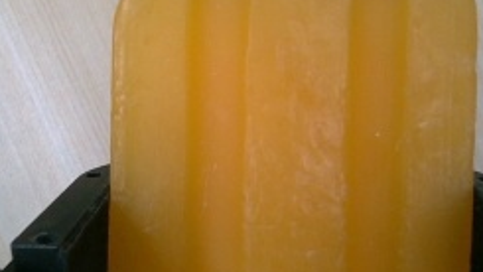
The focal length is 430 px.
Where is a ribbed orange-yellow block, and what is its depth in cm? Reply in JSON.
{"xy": [290, 202], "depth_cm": 7.6}
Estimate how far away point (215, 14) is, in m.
0.078
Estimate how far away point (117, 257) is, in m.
0.079
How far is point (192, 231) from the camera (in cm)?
7.8
